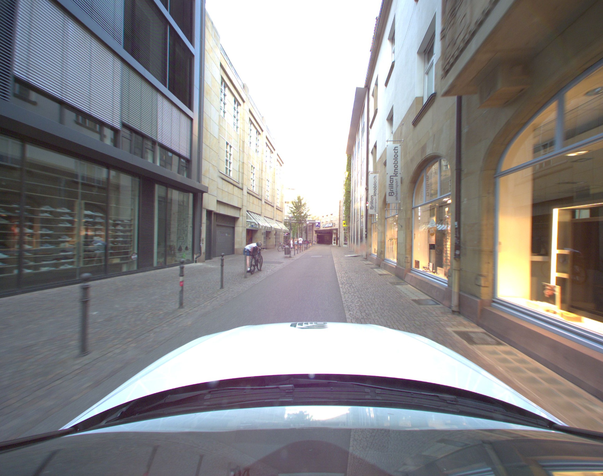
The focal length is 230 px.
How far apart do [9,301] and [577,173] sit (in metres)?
13.1

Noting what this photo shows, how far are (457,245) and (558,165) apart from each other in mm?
2985

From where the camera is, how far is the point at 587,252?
3115 mm

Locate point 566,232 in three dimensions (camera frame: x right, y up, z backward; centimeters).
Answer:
(398, 6, -344)

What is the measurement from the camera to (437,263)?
258 inches

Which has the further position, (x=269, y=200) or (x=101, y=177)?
(x=269, y=200)

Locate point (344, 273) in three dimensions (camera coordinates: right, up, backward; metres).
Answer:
(1.60, -1.51, -9.35)

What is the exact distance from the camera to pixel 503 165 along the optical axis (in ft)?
12.8

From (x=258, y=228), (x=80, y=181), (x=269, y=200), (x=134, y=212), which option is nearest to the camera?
(x=134, y=212)

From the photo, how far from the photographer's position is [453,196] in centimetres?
448

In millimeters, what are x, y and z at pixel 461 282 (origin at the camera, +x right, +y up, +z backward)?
(3040, -894, -4411)

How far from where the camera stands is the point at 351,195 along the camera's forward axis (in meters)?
28.5

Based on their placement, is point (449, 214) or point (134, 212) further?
point (134, 212)

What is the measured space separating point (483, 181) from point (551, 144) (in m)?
1.09

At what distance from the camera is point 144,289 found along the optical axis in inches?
247

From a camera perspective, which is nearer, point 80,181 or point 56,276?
point 56,276

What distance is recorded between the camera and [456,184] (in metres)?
4.43

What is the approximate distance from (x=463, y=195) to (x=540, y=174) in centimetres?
301

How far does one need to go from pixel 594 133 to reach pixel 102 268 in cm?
1292

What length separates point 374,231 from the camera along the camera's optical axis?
1553cm

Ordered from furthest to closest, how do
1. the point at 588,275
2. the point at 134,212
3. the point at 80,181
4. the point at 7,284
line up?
the point at 80,181, the point at 134,212, the point at 7,284, the point at 588,275

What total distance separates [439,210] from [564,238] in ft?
10.7

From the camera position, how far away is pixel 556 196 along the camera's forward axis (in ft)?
32.3
